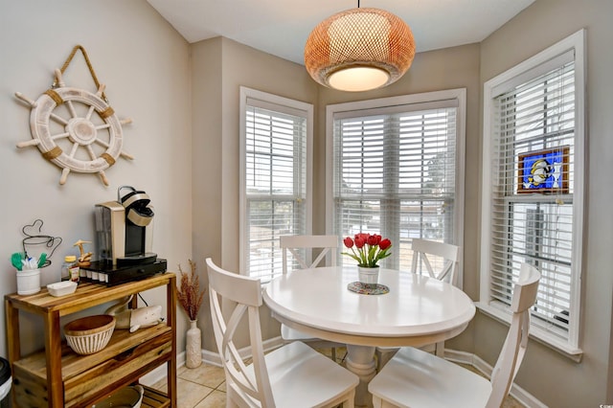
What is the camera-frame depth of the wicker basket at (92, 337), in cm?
150.5
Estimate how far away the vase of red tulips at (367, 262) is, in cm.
176.5
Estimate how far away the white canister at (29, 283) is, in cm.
144.8
